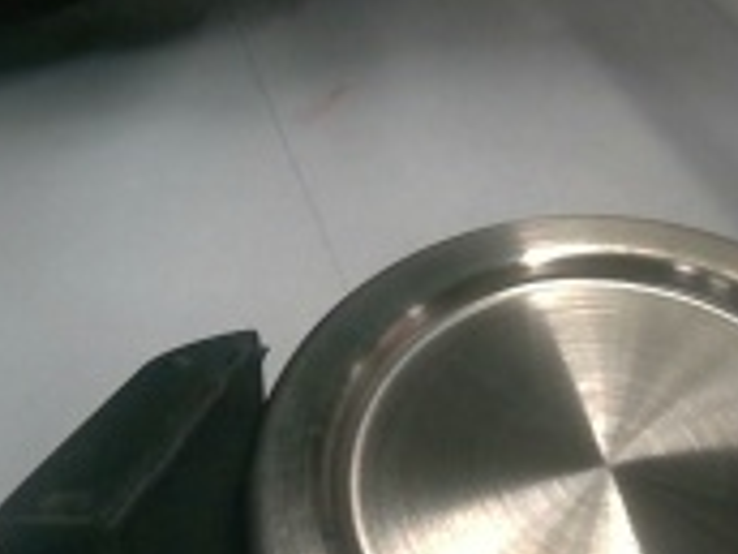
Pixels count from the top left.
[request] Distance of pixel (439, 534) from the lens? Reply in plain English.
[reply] Depth: 3.0 inches.
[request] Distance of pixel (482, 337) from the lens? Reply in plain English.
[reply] Depth: 3.5 inches.
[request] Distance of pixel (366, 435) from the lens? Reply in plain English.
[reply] Depth: 3.3 inches.
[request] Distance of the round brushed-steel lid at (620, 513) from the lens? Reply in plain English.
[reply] Depth: 2.9 inches.
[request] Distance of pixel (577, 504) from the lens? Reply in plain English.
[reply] Depth: 3.0 inches.
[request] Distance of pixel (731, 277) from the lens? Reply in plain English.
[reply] Depth: 3.4 inches.
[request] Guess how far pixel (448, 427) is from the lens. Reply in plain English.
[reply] Looks like 3.3 inches.
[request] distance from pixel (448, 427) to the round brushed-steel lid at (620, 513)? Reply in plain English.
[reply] Around 0.7 inches, point to point.
